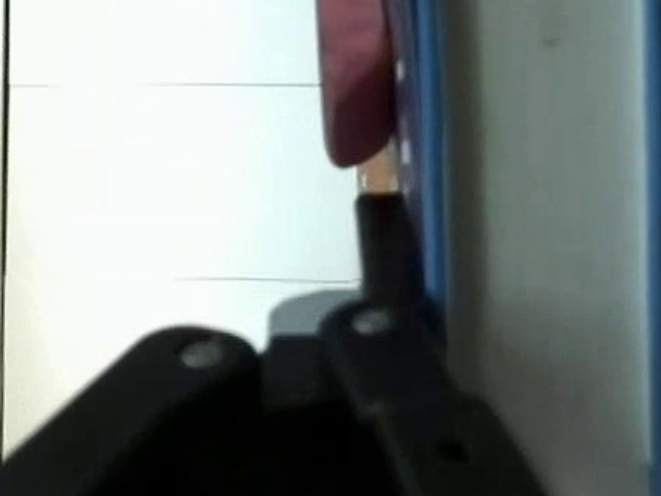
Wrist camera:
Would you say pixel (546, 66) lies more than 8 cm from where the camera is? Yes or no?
yes
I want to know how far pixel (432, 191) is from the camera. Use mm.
The depth is 144 mm.
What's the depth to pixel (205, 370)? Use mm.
Maybe 117 mm.
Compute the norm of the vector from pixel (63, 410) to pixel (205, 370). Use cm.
That's roughly 1.5 cm.
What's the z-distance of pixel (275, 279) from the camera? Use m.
That's 2.221 m.
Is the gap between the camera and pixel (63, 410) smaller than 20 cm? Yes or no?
yes
